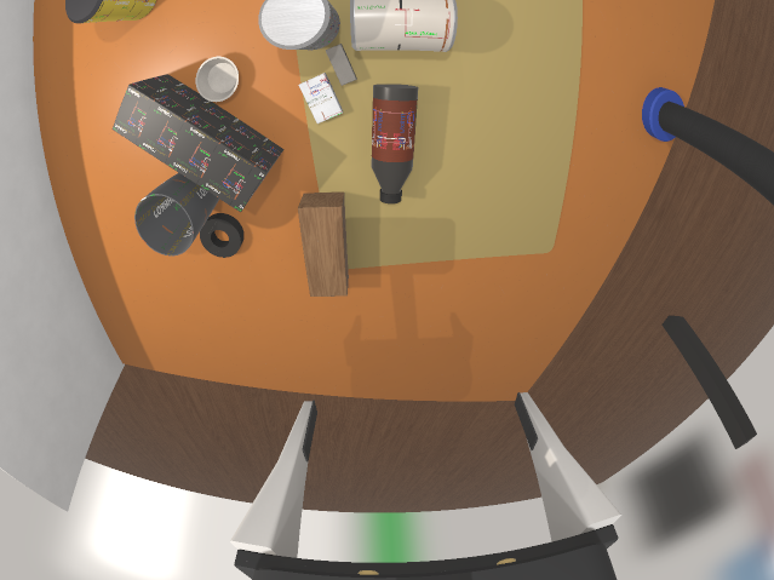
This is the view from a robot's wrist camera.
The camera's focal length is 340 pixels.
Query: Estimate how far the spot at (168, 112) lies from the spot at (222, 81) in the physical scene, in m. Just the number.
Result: 0.099
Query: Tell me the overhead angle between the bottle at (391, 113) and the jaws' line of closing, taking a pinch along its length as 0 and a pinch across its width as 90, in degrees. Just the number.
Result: 86
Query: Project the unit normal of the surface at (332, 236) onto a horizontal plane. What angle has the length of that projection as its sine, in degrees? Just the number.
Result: 0
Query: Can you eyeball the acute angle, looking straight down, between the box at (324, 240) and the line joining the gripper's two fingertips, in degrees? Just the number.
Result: 87
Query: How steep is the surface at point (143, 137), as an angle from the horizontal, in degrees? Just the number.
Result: 0
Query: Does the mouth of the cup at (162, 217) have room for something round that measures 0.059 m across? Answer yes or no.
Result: Yes
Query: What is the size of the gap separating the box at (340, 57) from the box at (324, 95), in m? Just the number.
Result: 0.013
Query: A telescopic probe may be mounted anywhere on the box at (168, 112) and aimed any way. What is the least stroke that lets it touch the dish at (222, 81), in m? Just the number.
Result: 0.006
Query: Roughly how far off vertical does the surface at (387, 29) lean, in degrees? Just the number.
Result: 66
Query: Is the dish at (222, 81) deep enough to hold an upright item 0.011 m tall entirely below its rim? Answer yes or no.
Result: Yes
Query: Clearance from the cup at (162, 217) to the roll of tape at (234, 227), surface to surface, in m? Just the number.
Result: 0.015
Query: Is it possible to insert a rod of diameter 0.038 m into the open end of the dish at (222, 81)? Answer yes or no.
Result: Yes
